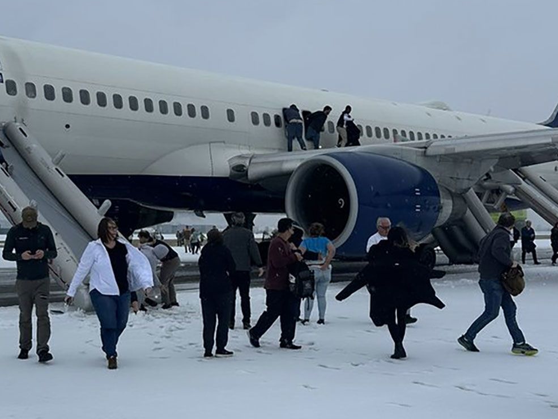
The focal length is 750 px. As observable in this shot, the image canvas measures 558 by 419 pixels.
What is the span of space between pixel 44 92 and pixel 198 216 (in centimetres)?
654

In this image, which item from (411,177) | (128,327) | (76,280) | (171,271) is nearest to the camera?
(76,280)

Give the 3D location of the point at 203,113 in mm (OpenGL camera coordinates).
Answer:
(-1383, 1767, -13758)

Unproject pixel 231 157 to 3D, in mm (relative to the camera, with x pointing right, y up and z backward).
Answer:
(-887, 959, -13985)

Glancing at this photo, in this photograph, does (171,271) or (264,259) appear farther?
(264,259)

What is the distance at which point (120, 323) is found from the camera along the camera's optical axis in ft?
19.5

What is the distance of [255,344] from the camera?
6.93 m

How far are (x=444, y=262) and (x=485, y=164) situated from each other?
262 inches

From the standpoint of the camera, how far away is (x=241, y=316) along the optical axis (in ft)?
29.5

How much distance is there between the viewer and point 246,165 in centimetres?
1379

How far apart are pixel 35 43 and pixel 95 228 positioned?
13.2 feet

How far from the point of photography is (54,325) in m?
7.79

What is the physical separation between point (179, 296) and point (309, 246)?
2854 mm

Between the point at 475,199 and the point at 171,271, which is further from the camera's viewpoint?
the point at 475,199

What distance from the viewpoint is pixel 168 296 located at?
9.29 meters

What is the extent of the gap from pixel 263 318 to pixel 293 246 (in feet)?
2.36

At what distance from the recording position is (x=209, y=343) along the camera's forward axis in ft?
20.8

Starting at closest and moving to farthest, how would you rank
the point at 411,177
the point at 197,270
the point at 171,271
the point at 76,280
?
1. the point at 76,280
2. the point at 171,271
3. the point at 411,177
4. the point at 197,270

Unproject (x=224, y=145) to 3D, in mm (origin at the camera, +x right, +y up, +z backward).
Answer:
(-1029, 1197, -14044)

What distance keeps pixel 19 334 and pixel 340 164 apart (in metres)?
6.02

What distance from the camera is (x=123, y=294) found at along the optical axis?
5979 mm

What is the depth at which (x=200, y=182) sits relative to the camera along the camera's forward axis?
528 inches

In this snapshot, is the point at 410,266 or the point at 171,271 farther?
the point at 171,271
